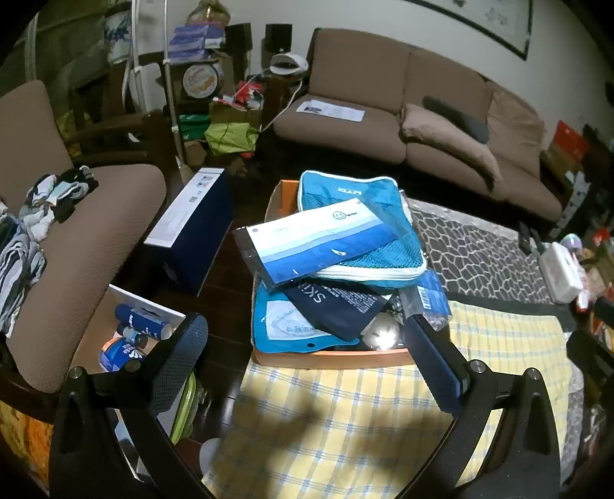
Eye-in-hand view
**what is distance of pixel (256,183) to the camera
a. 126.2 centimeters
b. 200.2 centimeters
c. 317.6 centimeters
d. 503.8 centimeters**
a.

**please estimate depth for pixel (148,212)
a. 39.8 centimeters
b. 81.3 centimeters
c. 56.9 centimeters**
c.

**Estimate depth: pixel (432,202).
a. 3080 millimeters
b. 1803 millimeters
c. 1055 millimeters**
c.

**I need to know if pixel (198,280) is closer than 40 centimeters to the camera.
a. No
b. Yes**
a.

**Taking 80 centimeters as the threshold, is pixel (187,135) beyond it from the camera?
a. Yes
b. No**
a.

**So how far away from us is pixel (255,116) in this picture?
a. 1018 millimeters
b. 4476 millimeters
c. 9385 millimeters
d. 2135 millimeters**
a.

